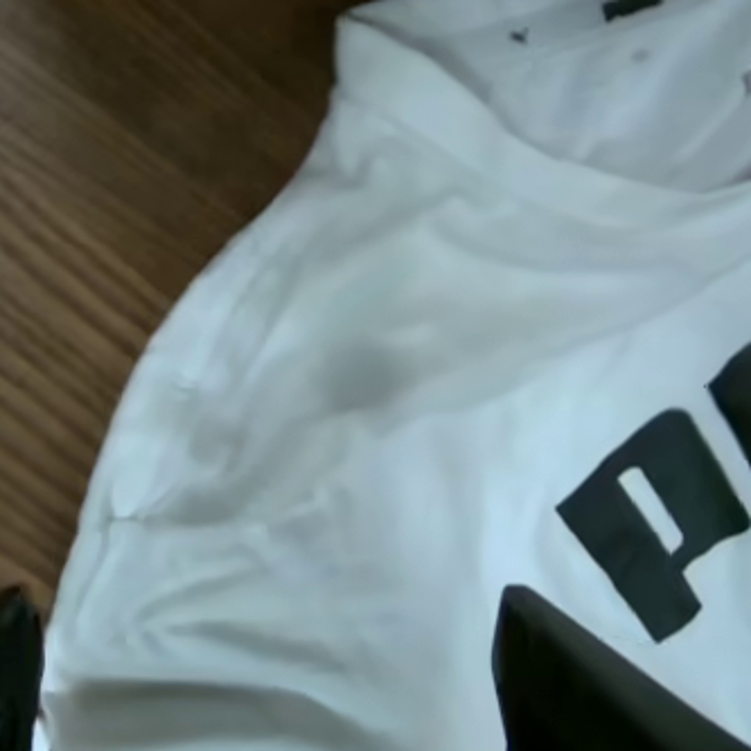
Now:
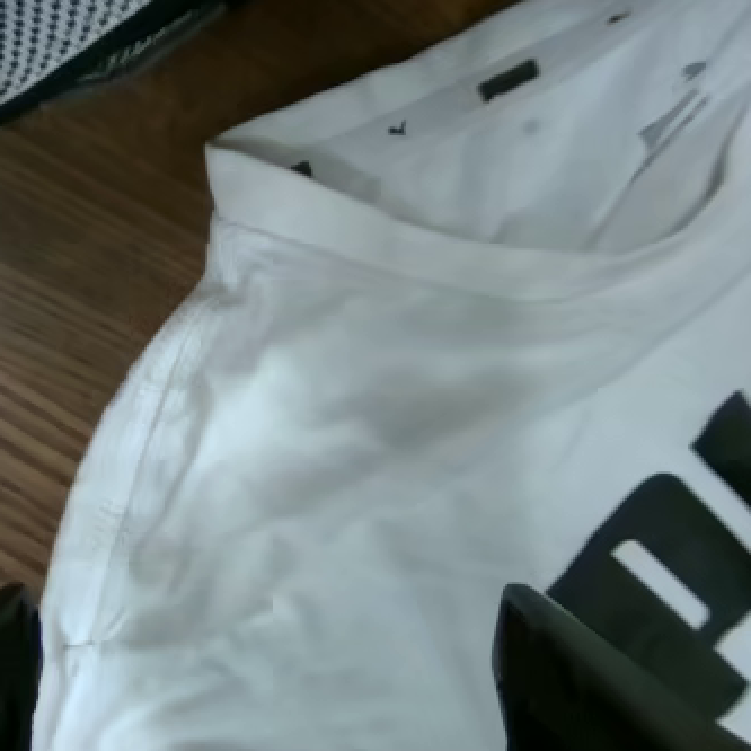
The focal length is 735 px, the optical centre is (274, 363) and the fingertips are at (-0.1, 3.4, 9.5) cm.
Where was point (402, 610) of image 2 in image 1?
[434, 510]
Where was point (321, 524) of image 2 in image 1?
[377, 421]
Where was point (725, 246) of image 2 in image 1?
out of view
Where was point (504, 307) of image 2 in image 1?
[581, 230]
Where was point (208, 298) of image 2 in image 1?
[324, 178]
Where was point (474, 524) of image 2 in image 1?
[511, 437]
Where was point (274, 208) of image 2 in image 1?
[403, 94]
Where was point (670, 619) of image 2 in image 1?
[651, 541]
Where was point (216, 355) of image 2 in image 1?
[321, 237]
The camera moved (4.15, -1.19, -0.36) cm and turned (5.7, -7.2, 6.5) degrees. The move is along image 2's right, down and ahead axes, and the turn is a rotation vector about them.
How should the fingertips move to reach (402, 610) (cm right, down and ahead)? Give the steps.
Match in image 1: (434, 510)
Lens distortion: small
Corrected for the turn = (434, 510) rotated by (-5.7, 7.2, -6.5) degrees = (560, 569)
Parallax in x = 560 - 402 = 158 px
Pixels from centre = 560 - 274 = 286 px
Depth = (focal length * move right - pixels from centre * move ahead) / parallax = (735 * 4.15 - 286 * (-0.36)) / 158 = (3050.25 - (-102.96)) / 158 = 3153.21 / 158 = 20.0 cm
Right of the camera = (x - centre x) * depth / focal length = (402 - 274) * 20.0 / 735 = 3.5 cm
Down from the camera = (y - centre y) * depth / focal length = (610 - 363) * 20.0 / 735 = 6.7 cm
Offset = (right, down, depth) - fingertips = (3.5, 6.7, 20.0) - (-0.1, 3.4, 9.5) = (3.6, 3.3, 10.5) cm
Between the fingers? no
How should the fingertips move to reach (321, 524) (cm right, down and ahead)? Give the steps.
Match in image 1: (377, 421)
Lens distortion: small
Corrected for the turn = (377, 421) rotated by (-5.7, 7.2, -6.5) degrees = (486, 480)
Parallax in x = 486 - 321 = 165 px
Pixels from centre = 486 - 274 = 212 px
Depth = (focal length * move right - pixels from centre * move ahead) / parallax = (735 * 4.15 - 212 * (-0.36)) / 165 = (3050.25 - (-76.32)) / 165 = 3126.57 / 165 = 18.9 cm
Right of the camera = (x - centre x) * depth / focal length = (321 - 274) * 18.9 / 735 = 1.2 cm
Down from the camera = (y - centre y) * depth / focal length = (524 - 363) * 18.9 / 735 = 4.1 cm
Offset = (right, down, depth) - fingertips = (1.2, 4.1, 18.9) - (-0.1, 3.4, 9.5) = (1.3, 0.7, 9.4) cm
Between the fingers? no
